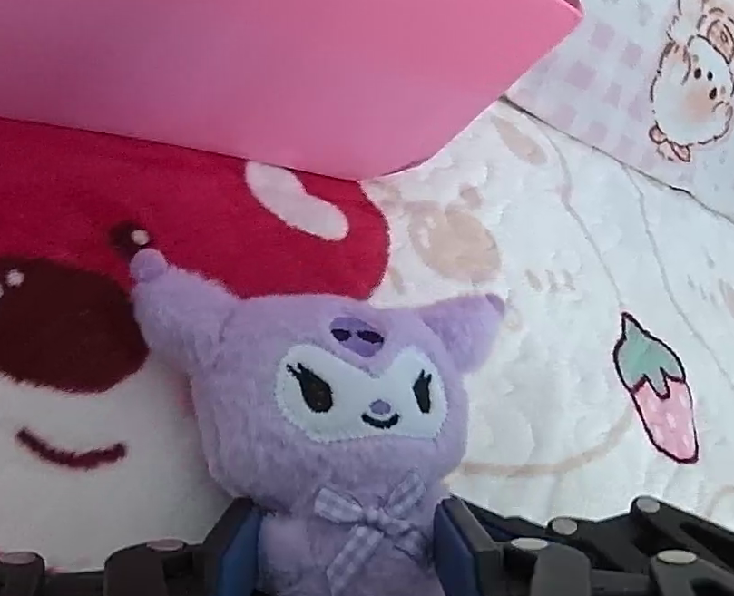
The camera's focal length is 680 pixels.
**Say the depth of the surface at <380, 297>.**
approximately 24.2 cm

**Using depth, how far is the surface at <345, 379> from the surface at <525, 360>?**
approximately 13.7 cm

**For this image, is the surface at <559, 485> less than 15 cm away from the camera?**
no

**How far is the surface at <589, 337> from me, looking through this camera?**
approximately 30.0 cm

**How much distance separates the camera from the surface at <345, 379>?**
approximately 15.2 cm

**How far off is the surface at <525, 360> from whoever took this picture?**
approximately 27.0 cm

